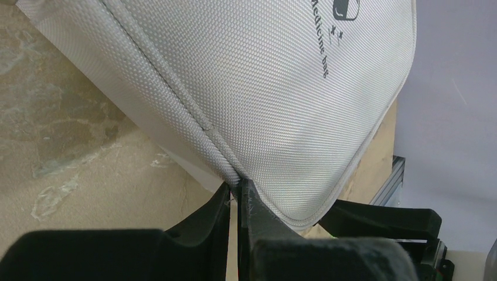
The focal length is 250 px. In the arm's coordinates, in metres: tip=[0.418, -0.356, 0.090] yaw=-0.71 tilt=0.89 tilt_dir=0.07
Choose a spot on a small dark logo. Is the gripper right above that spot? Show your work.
Small dark logo: pixel (349, 11)
Spot straight below the gripper: (239, 185)
Gap right in the image ≈ 0.079 m
Gap up in the image ≈ 0.103 m
Image right, in the arm's axes = (cos(yaw), sin(yaw)) = (cos(-0.71), sin(-0.71)) = (0.758, -0.652)
Image up, in the arm's axes = (-sin(yaw), cos(yaw)) = (0.652, 0.758)
Move = gap right * image right + gap up * image up = 0.079 * (0.758, -0.652) + 0.103 * (0.652, 0.758) = (0.127, 0.027) m
New position = tip + move = (0.418, -0.356) + (0.127, 0.027) = (0.545, -0.329) m
Distance to move = sqrt(0.127^2 + 0.027^2) = 0.130 m
Lined up (within 0.02 m)? 0.130 >= 0.02, so no
